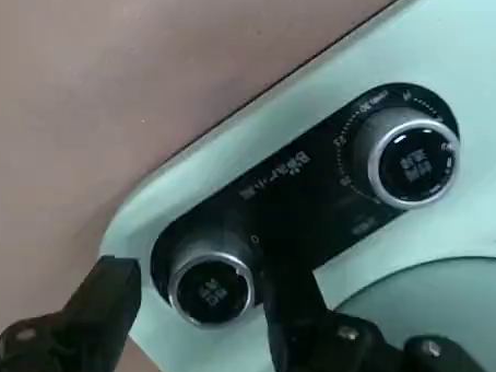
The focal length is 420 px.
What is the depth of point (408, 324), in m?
0.15
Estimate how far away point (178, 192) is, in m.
0.16
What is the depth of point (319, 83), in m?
0.15
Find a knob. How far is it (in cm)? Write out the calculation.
Position in the image: (406, 150)
Edge pixels: (355, 133), (452, 182)
Size in pixels = sqrt((452 - 355)**2 + (182 - 133)**2) = 109 px
True size ~ 3.6 cm
Depth = focal length * true size / size in pixels = 420 * 3.6 / 109 = 13.9 cm
